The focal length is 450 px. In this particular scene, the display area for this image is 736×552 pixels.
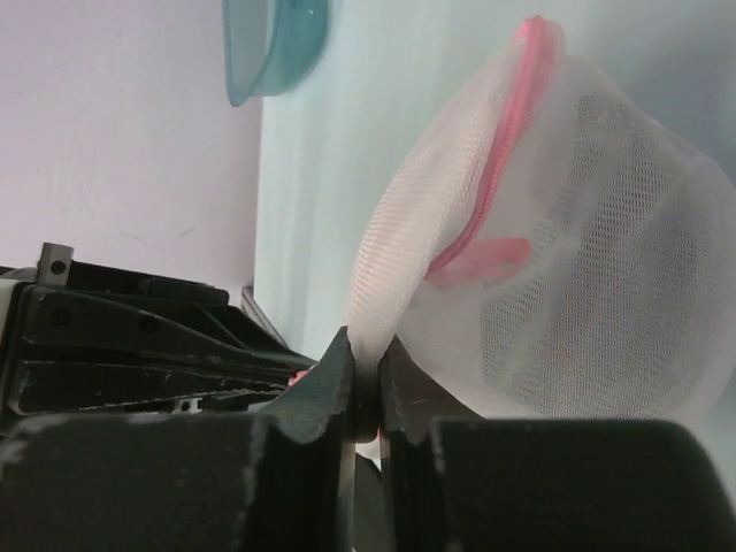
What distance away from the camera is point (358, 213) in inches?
19.68

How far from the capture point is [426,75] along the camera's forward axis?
1.239 ft

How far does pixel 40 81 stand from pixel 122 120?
0.119m

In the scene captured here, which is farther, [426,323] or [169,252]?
[169,252]

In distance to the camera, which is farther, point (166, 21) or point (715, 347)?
point (166, 21)

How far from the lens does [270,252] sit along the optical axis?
31.68 inches

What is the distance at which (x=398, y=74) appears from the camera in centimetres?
41.6

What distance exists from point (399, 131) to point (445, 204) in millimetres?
320

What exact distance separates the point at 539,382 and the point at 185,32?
839 millimetres

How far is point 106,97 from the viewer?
0.742m

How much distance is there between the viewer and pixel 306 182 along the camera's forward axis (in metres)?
0.634

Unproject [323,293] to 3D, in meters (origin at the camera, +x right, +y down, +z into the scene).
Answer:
(-0.066, 0.019, 0.598)

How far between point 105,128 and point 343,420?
0.863 m

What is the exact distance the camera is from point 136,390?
0.199m

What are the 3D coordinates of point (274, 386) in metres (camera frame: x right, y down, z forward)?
(-0.048, 0.052, 0.218)

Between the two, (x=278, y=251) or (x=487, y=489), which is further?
(x=278, y=251)

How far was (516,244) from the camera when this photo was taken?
18.1 cm
